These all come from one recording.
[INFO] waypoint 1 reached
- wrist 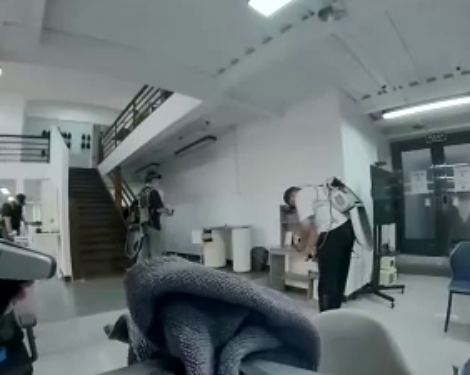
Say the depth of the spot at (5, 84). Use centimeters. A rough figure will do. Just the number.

559

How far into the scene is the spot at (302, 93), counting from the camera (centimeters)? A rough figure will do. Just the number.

376

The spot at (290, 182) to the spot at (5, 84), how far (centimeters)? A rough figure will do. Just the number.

812

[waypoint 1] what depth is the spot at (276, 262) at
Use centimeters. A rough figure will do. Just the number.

364

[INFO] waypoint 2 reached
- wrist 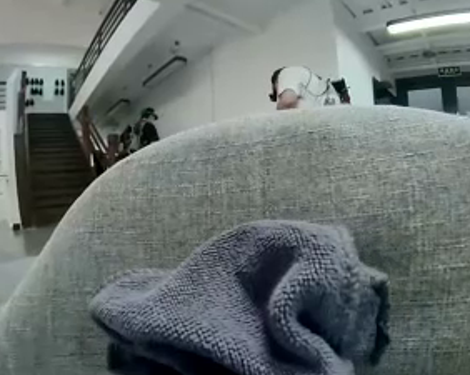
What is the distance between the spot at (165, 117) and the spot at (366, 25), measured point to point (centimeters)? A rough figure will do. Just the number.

364

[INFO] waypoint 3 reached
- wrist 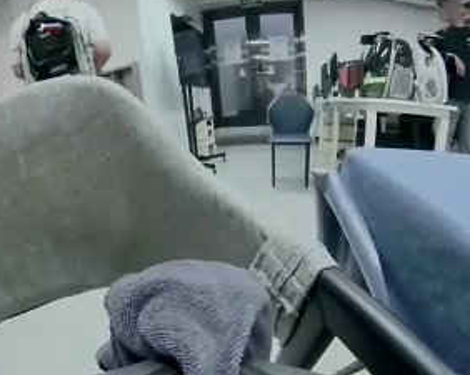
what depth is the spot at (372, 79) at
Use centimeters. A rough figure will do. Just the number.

150

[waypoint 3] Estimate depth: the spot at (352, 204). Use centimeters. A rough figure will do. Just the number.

31

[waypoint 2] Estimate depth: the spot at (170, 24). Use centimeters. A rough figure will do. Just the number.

329

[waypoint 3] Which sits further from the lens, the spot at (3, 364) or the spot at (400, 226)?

spot at (3, 364)

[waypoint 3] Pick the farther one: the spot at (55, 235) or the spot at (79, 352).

spot at (79, 352)

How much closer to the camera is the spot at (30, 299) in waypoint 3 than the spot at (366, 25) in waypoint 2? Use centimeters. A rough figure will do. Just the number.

274

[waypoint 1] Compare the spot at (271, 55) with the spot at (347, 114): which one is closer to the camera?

spot at (271, 55)

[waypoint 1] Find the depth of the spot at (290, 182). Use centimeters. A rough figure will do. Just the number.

389

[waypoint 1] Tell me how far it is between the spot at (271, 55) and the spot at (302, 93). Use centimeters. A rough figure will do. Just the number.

129

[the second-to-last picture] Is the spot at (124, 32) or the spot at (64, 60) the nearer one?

spot at (124, 32)

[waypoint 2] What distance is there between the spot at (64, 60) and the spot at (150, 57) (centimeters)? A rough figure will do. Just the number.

577

